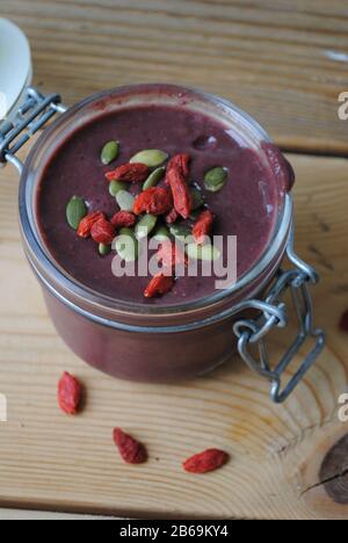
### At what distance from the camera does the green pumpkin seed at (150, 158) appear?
approximately 443 millimeters

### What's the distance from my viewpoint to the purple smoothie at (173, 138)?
approximately 450 millimeters

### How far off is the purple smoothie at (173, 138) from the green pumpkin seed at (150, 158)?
approximately 12 millimeters

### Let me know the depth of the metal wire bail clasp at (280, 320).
approximately 421 millimeters

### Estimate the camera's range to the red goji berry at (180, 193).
approximately 431 millimeters

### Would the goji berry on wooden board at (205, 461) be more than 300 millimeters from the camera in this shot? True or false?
true

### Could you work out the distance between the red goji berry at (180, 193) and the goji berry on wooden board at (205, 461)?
approximately 85 millimeters

